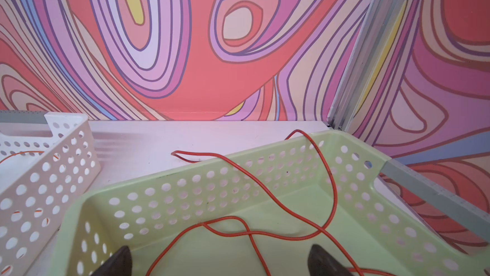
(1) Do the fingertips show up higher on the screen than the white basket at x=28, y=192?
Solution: No
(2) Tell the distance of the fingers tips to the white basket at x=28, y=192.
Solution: 19.8 centimetres
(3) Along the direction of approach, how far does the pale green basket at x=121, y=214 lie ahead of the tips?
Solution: 6.5 centimetres
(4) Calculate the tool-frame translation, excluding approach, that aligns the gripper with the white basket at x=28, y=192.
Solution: Left: 17.8 centimetres / down: 2.8 centimetres
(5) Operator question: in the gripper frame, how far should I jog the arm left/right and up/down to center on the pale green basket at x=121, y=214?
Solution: Left: 8.5 centimetres / down: 3.8 centimetres
